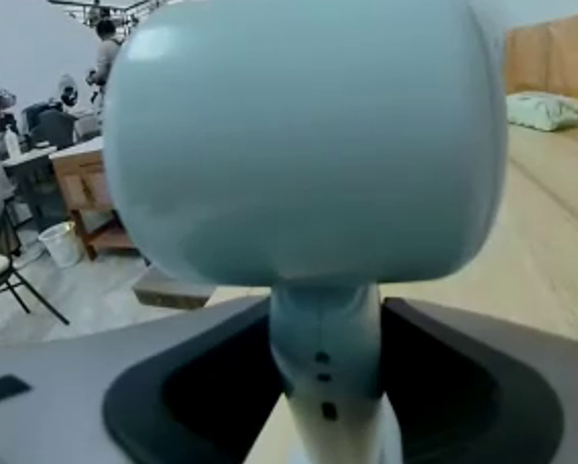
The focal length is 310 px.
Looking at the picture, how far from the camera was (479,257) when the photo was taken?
23.6cm

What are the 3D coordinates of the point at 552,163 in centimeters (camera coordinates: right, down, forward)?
(37.8, -7.8, 34.0)

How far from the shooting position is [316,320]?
0.086 m

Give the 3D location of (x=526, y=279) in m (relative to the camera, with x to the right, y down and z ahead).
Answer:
(0.174, 0.046, 0.196)

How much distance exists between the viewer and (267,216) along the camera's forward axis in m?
0.066

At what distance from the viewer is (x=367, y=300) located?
0.282 feet

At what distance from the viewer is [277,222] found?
0.219 ft

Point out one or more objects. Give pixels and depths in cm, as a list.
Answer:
- small pale blue-white fan [302,129]: 5.5 cm
- pale cloth [542,112]: 44.0 cm

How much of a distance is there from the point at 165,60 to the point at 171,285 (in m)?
1.663

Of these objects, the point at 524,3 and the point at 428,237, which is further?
the point at 524,3

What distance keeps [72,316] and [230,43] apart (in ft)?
7.027

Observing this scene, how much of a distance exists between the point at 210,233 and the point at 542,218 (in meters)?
0.320

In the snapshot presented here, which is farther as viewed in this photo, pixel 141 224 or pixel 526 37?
pixel 526 37

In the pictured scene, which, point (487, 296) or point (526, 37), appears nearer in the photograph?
point (487, 296)

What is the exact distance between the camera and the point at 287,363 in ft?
0.321

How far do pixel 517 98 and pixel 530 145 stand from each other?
0.181m

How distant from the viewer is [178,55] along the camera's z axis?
0.189 ft

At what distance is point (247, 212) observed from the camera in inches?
2.62
